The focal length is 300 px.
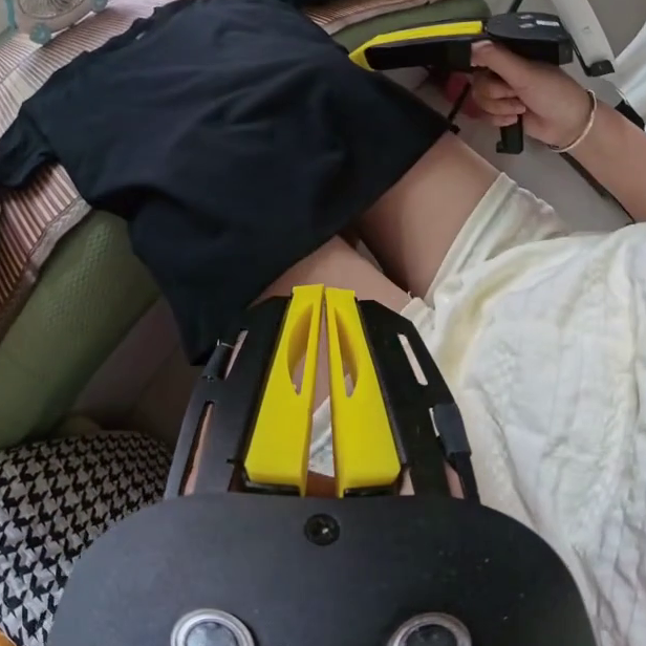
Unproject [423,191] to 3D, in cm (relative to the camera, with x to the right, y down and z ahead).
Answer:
(10.1, -13.2, 26.9)

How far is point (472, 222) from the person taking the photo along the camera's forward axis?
253mm

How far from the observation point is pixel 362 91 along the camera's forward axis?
0.261m

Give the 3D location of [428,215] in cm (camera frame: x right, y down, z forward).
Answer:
(10.5, -10.6, 27.0)

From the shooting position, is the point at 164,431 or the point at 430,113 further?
the point at 164,431

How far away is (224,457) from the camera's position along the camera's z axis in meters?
0.065

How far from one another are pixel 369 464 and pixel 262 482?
2.6 centimetres

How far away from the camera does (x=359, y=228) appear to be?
1.033ft

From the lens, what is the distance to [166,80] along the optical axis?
0.304 meters

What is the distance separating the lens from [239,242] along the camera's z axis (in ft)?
0.849

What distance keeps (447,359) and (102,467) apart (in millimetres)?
525

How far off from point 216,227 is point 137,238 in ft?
0.344

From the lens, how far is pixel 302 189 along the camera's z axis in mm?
263

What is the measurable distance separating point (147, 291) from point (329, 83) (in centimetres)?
35.3

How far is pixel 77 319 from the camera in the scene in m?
0.296

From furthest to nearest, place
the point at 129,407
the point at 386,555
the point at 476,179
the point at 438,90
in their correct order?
the point at 438,90 > the point at 129,407 > the point at 476,179 > the point at 386,555

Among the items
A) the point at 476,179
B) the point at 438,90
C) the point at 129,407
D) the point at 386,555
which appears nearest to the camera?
the point at 386,555

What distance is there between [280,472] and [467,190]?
0.994 ft

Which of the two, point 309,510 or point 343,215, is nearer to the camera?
point 309,510

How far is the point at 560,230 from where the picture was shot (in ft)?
0.788

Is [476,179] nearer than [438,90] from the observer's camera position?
Yes

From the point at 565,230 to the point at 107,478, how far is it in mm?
716

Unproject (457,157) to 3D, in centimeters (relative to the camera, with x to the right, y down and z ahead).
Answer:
(14.5, -17.6, 26.7)
